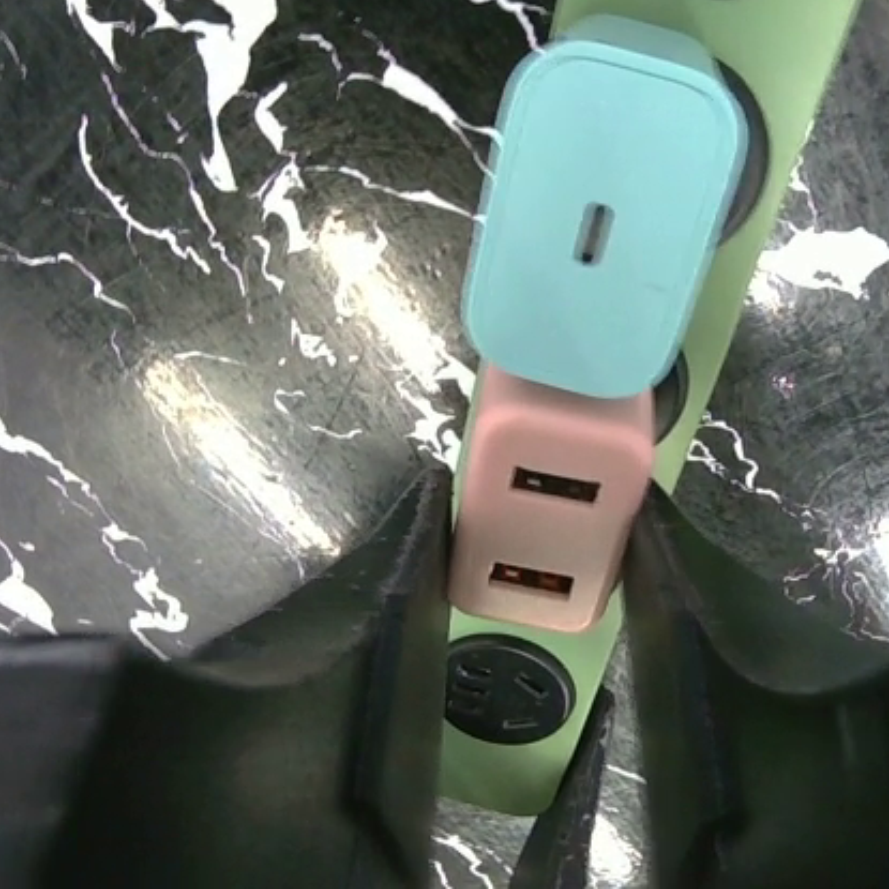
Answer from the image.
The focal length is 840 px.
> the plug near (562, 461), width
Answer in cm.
2.6cm
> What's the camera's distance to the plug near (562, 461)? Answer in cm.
12.0cm
